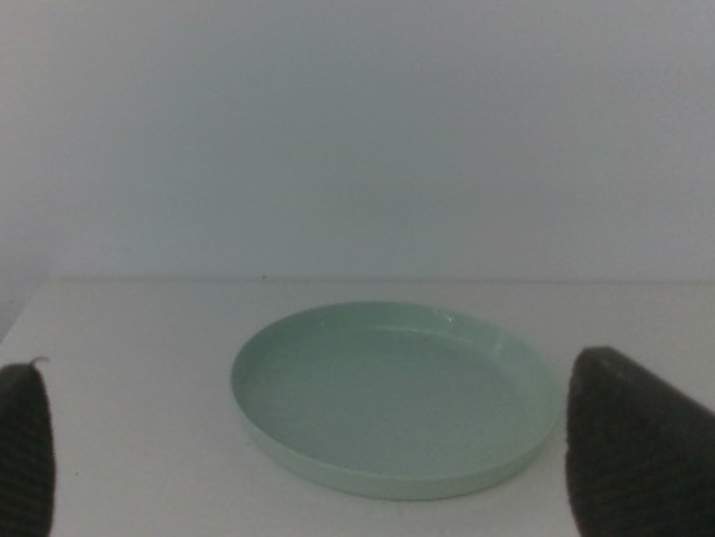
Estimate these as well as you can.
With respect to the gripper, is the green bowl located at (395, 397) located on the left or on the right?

From what I can see, right.

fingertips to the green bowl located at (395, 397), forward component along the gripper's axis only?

Looks like 32.6 cm.

